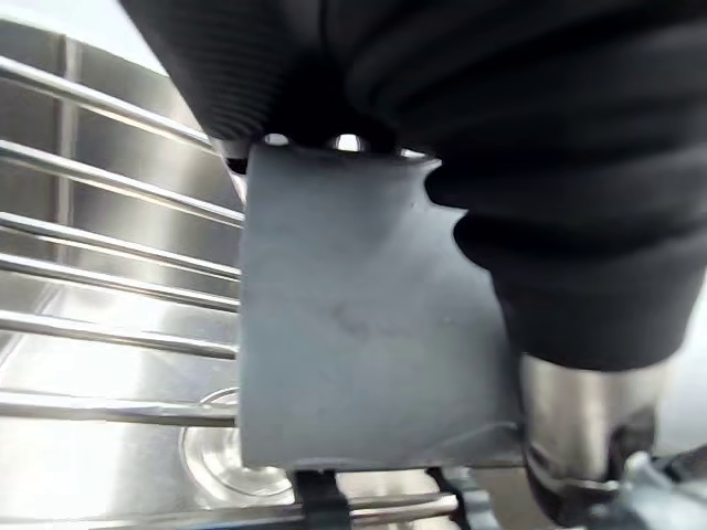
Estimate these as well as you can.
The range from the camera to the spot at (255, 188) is 8cm.
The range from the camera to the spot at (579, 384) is 7cm.
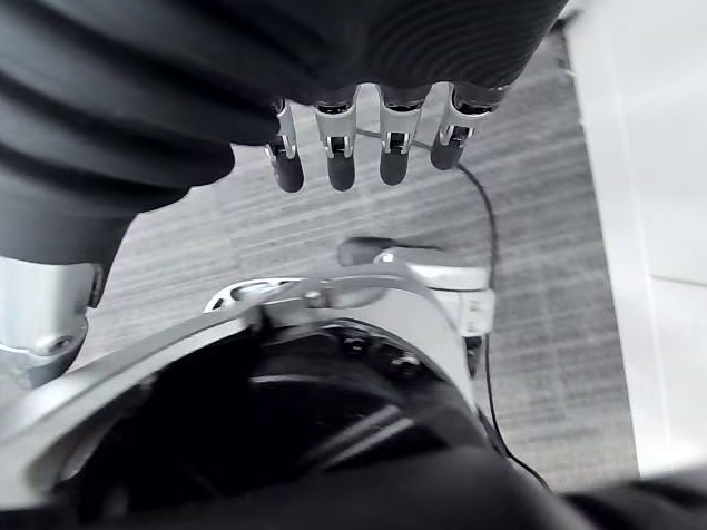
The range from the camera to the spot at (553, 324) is 72cm.
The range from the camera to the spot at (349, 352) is 16cm.
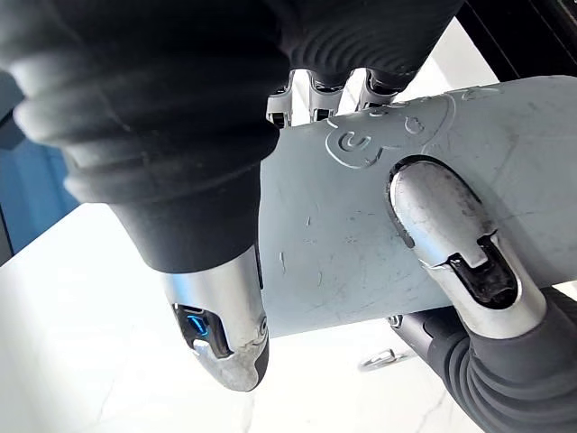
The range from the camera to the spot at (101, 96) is 4cm.
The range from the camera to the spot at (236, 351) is 7cm.
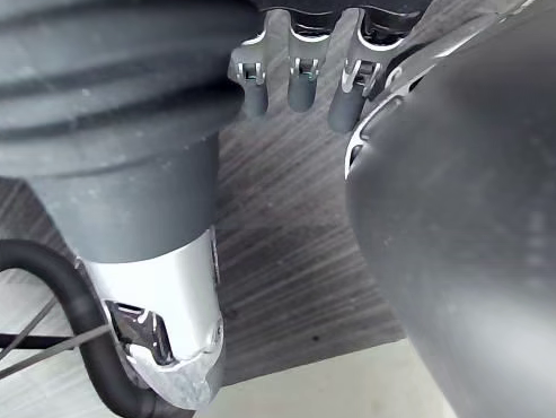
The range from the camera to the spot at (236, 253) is 80cm.
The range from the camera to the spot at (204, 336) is 9cm.
